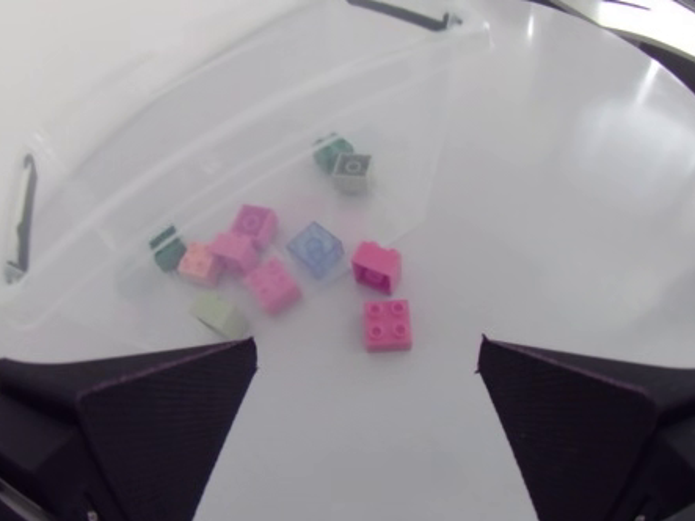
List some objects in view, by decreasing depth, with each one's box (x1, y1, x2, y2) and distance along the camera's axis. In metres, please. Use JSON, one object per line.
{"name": "pink toy brick", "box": [351, 242, 402, 295], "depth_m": 0.249}
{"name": "pink toy brick", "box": [364, 300, 413, 352], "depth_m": 0.239}

